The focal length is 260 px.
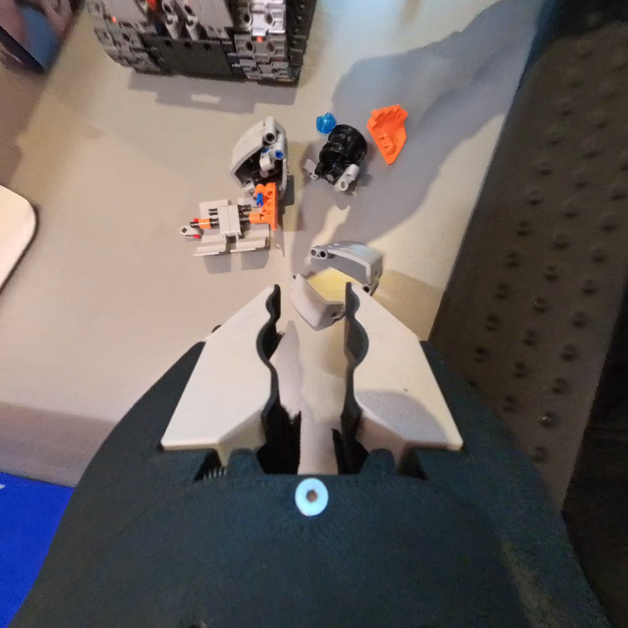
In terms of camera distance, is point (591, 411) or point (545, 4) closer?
point (591, 411)

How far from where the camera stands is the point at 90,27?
0.250m

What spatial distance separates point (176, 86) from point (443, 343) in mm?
309

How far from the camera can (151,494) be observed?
5.3 centimetres

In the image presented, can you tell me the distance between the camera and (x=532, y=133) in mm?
179

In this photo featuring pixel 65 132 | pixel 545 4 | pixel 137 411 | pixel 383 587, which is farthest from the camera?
pixel 65 132

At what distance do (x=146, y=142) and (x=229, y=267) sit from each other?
0.139 meters

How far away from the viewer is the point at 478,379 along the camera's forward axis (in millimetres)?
163

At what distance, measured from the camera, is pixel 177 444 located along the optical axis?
62 mm

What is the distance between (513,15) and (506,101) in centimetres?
7.6

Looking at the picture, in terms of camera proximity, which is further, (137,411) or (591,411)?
(591,411)

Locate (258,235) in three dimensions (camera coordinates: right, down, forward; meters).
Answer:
(-0.044, -0.062, 0.208)

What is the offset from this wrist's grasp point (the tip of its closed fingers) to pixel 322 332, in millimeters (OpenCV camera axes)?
(6, 29, 45)

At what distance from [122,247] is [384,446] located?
0.825ft

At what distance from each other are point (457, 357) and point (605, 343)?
0.283 feet

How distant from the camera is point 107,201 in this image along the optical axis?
22.7 cm

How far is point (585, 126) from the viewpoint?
0.175 meters

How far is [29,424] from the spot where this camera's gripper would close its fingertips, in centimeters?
25.5

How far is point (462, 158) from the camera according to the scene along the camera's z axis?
7.94 inches

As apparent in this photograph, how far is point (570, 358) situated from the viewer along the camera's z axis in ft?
0.525

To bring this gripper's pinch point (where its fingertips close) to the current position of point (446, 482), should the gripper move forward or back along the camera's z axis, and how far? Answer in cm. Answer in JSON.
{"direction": "back", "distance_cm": 9.7}

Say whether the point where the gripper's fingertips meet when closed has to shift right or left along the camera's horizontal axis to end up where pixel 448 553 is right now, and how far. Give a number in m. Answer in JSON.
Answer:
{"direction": "right", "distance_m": 0.022}

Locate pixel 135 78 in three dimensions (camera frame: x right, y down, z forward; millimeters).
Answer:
(-162, -213, 239)

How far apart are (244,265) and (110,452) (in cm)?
16.4

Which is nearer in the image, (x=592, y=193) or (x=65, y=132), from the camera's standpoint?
(x=592, y=193)

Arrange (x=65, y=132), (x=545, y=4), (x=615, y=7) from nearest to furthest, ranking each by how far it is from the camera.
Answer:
1. (x=615, y=7)
2. (x=545, y=4)
3. (x=65, y=132)

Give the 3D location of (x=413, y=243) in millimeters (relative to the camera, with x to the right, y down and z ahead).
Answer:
(75, -53, 198)
